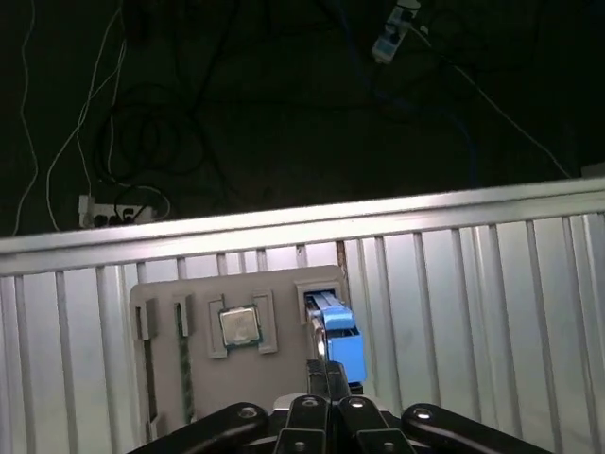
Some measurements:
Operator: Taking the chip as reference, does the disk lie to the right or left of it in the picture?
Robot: right
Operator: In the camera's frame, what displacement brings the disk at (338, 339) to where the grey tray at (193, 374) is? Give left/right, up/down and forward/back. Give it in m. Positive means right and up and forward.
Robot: -0.126, -0.075, +0.142
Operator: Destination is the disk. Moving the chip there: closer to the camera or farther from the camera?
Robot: closer
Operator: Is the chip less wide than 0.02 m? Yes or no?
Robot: no
